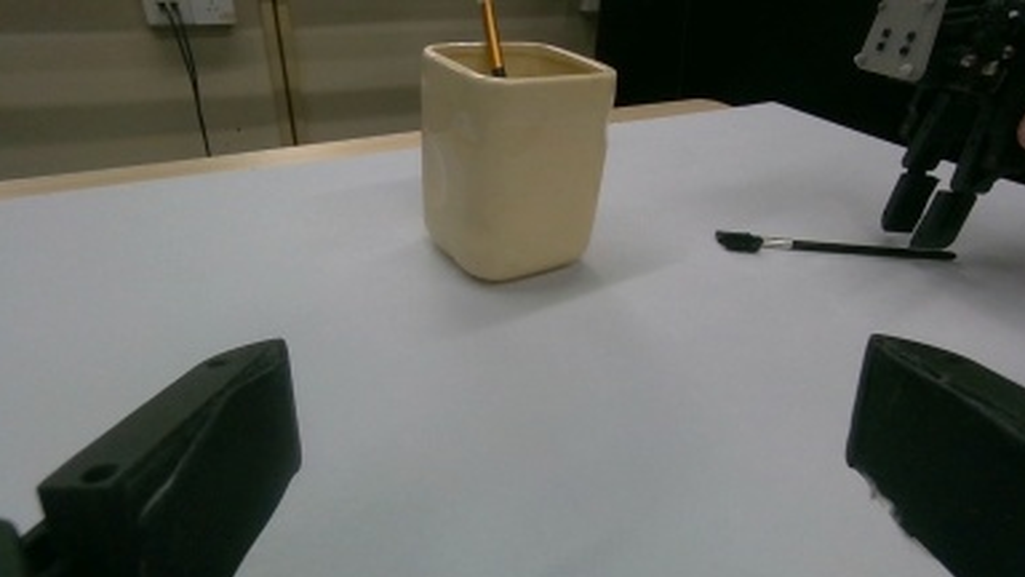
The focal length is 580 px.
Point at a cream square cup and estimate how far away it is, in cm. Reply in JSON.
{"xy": [513, 129], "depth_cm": 26.6}
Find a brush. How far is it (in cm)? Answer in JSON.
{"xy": [740, 241], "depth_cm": 38.0}
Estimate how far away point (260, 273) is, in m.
0.31
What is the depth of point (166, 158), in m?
1.31
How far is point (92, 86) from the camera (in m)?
1.17
